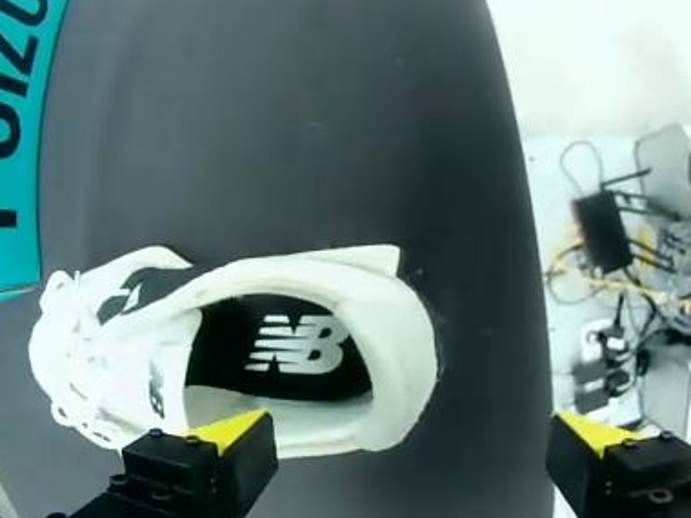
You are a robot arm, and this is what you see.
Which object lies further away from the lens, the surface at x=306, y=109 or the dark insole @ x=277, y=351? the surface at x=306, y=109
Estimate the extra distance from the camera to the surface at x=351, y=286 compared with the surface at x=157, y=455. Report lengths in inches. ~2.9 inches
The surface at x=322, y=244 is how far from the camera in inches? ~8.9 inches
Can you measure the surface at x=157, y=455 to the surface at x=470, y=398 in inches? ~7.7 inches
